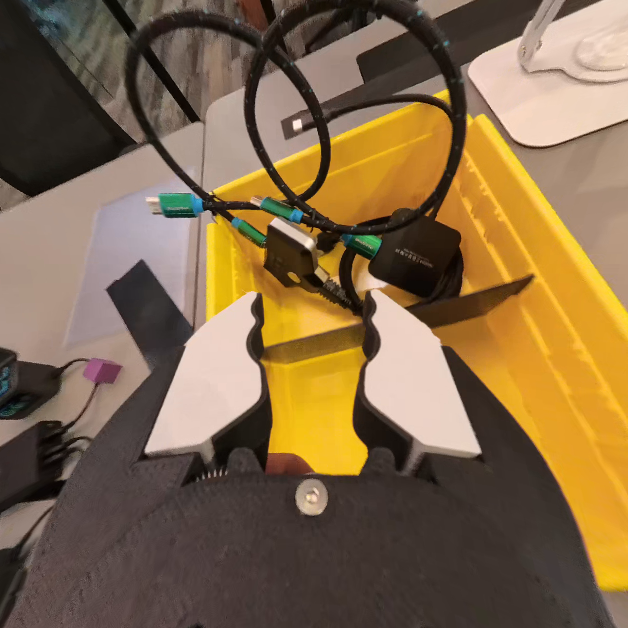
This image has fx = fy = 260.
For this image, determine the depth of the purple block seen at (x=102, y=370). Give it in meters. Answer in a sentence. Along the camera's viewing axis, the purple block seen at (x=102, y=370) is 0.326 m out.
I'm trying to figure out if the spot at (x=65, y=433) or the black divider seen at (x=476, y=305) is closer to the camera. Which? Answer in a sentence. Between the black divider seen at (x=476, y=305) and the spot at (x=65, y=433), the nearer to the camera turns out to be the black divider seen at (x=476, y=305).
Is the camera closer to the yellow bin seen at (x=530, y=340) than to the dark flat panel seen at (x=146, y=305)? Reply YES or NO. YES
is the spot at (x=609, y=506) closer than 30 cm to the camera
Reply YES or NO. YES
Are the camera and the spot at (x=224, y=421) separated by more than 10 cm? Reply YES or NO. NO
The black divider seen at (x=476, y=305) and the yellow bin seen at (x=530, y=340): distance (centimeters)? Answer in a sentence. The black divider seen at (x=476, y=305) and the yellow bin seen at (x=530, y=340) are 3.8 cm apart.
